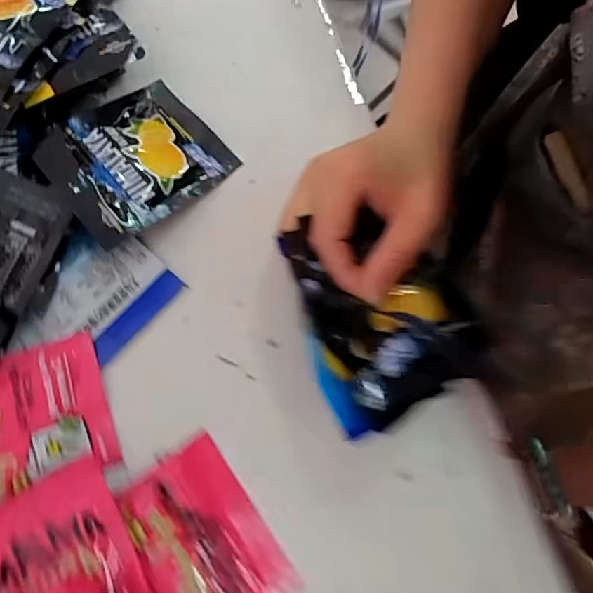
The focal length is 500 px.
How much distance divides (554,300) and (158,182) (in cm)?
40.5

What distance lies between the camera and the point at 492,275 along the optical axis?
516 mm

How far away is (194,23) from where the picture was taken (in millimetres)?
339

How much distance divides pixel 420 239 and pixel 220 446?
0.506ft

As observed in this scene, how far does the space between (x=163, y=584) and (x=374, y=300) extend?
0.172 metres

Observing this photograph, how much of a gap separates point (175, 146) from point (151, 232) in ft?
0.192

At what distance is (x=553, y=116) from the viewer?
1.435 ft

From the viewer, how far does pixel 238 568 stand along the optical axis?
0.886 ft

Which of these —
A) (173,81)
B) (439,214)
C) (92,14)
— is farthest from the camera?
(173,81)

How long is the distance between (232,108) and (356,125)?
85 mm

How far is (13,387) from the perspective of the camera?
26.5cm

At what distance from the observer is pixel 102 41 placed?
29.1cm

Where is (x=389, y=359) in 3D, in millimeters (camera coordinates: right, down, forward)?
(43, 28, 256)

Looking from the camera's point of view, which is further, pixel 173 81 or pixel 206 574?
pixel 173 81

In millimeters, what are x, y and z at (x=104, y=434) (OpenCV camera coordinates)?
(-105, 72, 272)

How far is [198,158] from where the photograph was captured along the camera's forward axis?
31.0cm

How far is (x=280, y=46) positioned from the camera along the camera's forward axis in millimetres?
344

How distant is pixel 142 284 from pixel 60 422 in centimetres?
8.6

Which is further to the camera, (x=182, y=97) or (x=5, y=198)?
(x=182, y=97)

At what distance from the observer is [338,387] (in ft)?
0.821

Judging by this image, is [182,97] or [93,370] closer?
[93,370]

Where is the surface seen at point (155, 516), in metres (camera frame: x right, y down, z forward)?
(-0.074, 0.110, 0.267)

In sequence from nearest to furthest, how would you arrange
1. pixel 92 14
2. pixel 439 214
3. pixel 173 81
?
pixel 439 214 < pixel 92 14 < pixel 173 81
